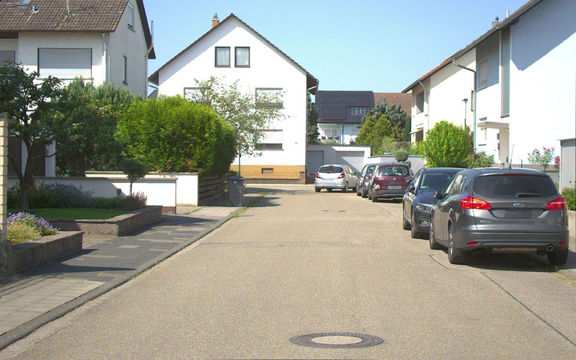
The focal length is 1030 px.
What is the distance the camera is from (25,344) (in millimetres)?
8995

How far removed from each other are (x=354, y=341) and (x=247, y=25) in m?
62.3

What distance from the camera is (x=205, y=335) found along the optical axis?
9.18m

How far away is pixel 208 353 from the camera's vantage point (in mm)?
8302

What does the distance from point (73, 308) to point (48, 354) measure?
96.6 inches

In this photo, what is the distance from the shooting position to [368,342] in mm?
8745

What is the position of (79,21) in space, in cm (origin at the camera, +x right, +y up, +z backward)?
(-933, 694, -4647)

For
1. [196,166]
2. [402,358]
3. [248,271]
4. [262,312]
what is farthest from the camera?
[196,166]

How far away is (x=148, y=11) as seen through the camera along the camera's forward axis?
5341 cm

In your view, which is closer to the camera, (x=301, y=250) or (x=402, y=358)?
(x=402, y=358)

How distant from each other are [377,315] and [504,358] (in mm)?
2300

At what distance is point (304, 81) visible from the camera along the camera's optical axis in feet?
229

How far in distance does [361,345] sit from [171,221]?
17.0m

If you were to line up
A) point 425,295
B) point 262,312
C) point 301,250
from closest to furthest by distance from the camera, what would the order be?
point 262,312 → point 425,295 → point 301,250

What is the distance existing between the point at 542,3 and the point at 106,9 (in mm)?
19659

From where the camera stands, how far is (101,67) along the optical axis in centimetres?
4634

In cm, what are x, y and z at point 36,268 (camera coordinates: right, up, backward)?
(-342, -125, -1407)

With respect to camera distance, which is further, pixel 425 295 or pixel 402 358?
pixel 425 295

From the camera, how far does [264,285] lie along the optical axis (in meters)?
12.9

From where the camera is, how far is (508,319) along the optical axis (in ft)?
33.7

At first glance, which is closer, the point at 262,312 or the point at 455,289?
the point at 262,312

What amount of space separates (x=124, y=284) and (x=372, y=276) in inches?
131

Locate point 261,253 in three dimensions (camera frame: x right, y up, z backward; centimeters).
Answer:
(-42, -130, -1740)
